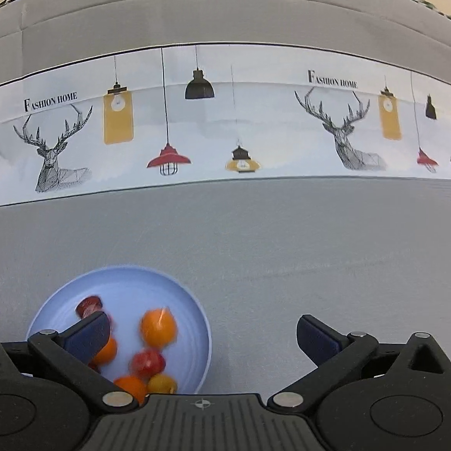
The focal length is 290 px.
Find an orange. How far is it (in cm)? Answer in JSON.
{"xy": [158, 327], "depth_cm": 26.8}
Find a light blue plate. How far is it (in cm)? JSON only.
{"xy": [129, 291], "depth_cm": 32.8}
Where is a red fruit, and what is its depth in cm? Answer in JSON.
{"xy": [147, 363], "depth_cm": 24.9}
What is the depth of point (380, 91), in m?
0.519
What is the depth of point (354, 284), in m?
0.330
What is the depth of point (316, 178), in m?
0.498
